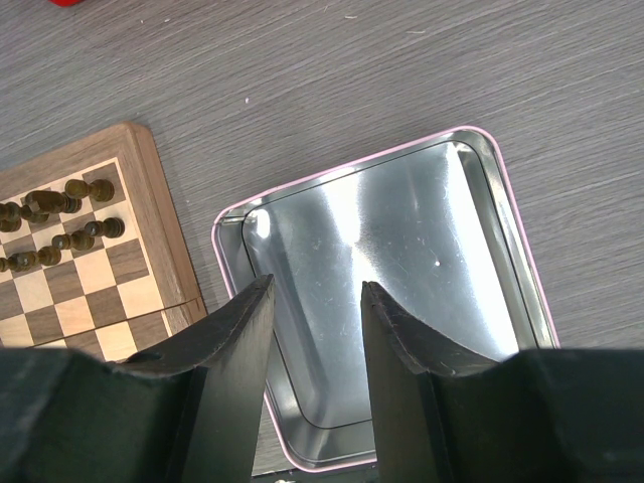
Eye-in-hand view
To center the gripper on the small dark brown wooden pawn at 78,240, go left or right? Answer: Should be left.
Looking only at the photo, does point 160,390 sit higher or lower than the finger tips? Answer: Point 160,390 is lower in the photo.
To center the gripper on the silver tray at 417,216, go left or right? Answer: Should be right.
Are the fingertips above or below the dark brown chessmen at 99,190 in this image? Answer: In the image, the fingertips are below the dark brown chessmen at 99,190.
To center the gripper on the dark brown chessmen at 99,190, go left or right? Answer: Should be left.
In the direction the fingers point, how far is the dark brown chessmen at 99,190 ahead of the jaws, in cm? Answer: Still 13.3 centimeters.
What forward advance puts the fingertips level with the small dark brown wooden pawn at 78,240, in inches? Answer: Around 4.3 inches to go.
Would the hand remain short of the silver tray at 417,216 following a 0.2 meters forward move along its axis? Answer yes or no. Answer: No
